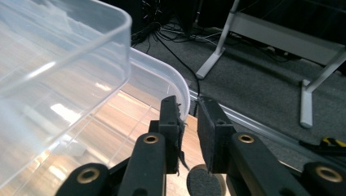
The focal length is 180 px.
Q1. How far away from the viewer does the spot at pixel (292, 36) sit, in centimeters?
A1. 118.2 cm

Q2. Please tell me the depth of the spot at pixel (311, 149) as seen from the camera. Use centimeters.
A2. 105.3 cm

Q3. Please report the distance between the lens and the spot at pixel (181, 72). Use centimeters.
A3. 135.9 cm

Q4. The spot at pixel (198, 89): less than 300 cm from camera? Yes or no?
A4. yes

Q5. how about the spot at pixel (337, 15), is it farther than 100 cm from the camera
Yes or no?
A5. yes

